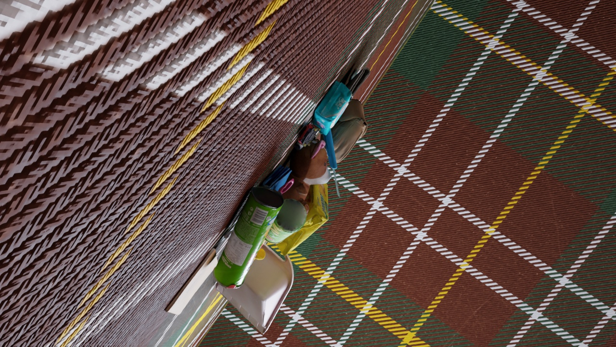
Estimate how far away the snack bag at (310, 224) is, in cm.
121.1
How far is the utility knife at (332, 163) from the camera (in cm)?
109.8
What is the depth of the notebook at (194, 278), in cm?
95.1
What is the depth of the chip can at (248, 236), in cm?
90.3
